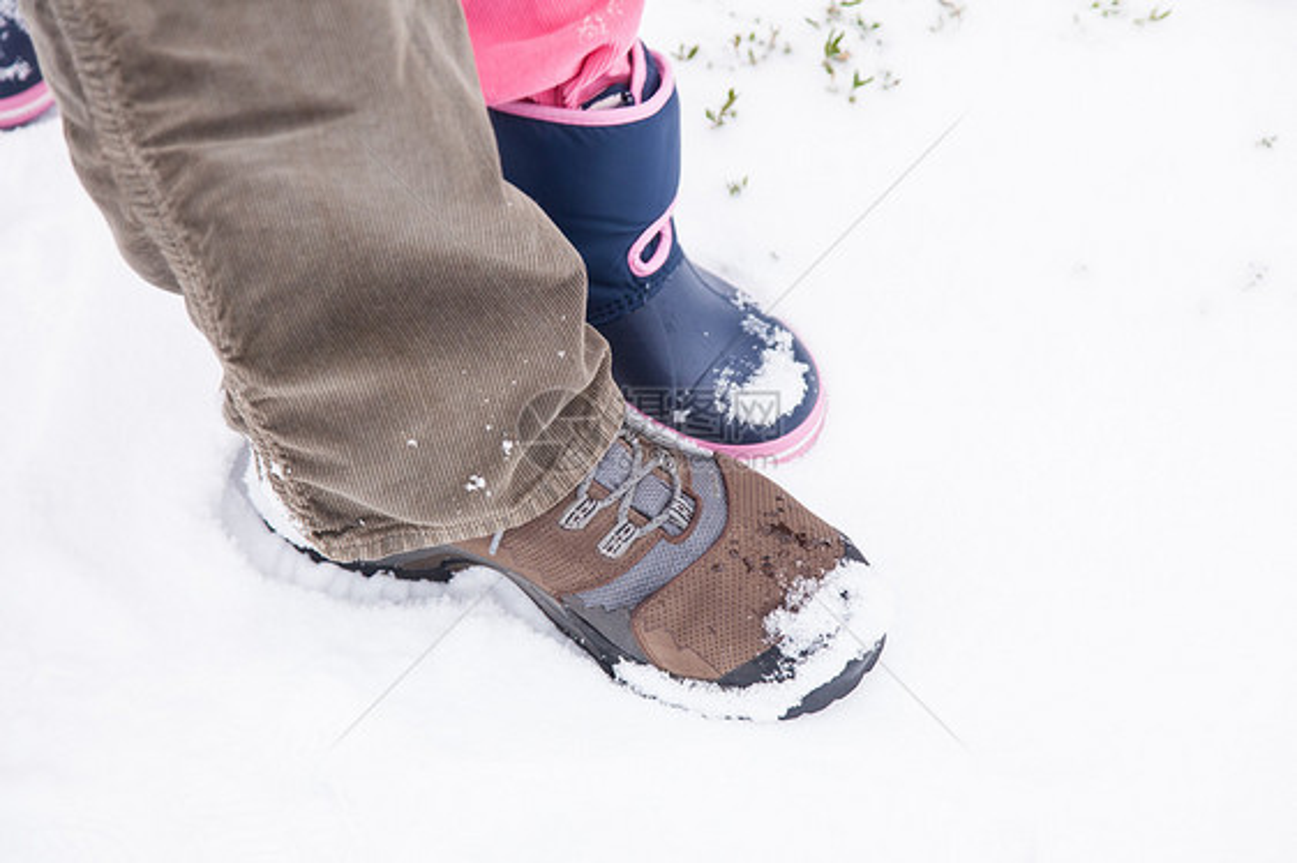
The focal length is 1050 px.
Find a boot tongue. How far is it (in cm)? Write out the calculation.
Position in the image: (642, 492)
Edge pixels: (605, 455), (679, 531)
Span in pixels = sqrt((679 - 605)^2 + (531 - 455)^2) = 106 px
Actual span: about 4.4 cm
Depth = focal length * actual span / span in pixels = 1050 * 4.4 / 106 = 43.6 cm
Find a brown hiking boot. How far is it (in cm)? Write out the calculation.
Position in the image: (681, 580)
Edge pixels: (248, 474), (880, 631)
Span in pixels = sqrt((880 - 248)^2 + (631 - 474)^2) = 651 px
Actual span: about 27.9 cm
Depth = focal length * actual span / span in pixels = 1050 * 27.9 / 651 = 45.0 cm
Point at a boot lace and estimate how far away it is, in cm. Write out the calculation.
Position in the image: (626, 499)
Edge pixels: (566, 529), (677, 467)
Span in pixels = sqrt((677 - 566)^2 + (529 - 467)^2) = 127 px
Actual span: about 5.3 cm
Depth = focal length * actual span / span in pixels = 1050 * 5.3 / 127 = 43.8 cm
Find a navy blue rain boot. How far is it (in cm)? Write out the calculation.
Position in the image: (654, 278)
Edge pixels: (548, 107), (774, 458)
Span in pixels = sqrt((774 - 548)^2 + (458 - 107)^2) = 417 px
Actual span: about 19.1 cm
Depth = focal length * actual span / span in pixels = 1050 * 19.1 / 417 = 48.1 cm
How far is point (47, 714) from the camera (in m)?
0.478
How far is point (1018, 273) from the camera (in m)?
0.582
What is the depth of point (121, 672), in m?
0.486
